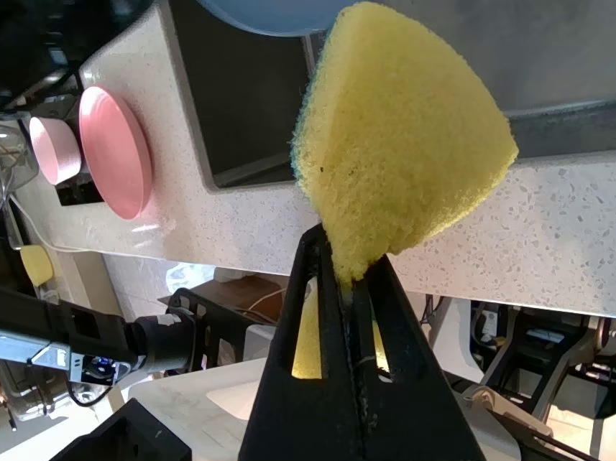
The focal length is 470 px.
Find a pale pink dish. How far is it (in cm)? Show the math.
Position in the image: (52, 149)
Opposite edges: (44, 118), (67, 179)
Span in pixels = √((67 − 44)² + (179 − 118)²) = 65 px
Physical span ≈ 11.1 cm
Depth = focal length × physical span ÷ span in pixels = 470 × 11.1 ÷ 65 = 80.3 cm
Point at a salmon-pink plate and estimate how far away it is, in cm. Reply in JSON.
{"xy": [115, 162], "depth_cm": 72.3}
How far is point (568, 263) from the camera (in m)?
0.297
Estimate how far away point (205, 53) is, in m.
0.586
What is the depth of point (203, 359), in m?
0.717
